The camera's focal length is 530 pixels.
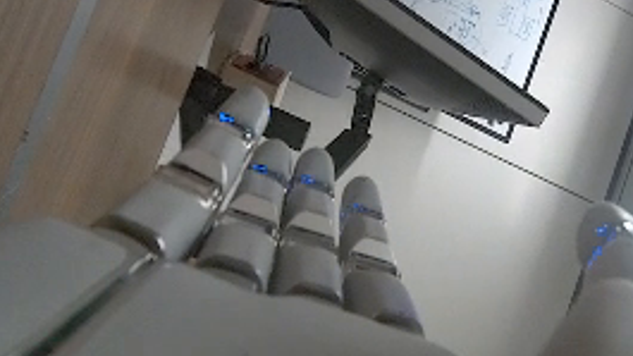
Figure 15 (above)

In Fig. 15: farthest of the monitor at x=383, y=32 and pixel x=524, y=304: pixel x=524, y=304
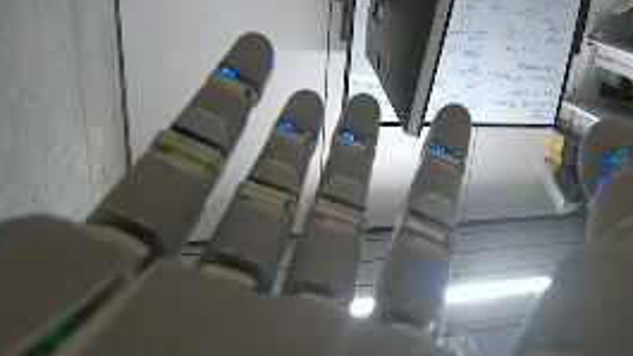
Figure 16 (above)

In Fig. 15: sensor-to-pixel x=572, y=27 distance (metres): 2.3
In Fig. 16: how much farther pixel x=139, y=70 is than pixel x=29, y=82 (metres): 1.2
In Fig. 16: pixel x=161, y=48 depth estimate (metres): 2.4
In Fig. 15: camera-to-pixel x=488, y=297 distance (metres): 2.3
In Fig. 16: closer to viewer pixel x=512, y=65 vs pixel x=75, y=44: pixel x=75, y=44
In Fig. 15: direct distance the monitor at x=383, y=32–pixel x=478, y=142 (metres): 1.8
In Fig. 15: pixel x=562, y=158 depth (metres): 2.3
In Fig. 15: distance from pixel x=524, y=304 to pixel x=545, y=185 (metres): 0.5
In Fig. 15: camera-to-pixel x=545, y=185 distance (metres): 2.3
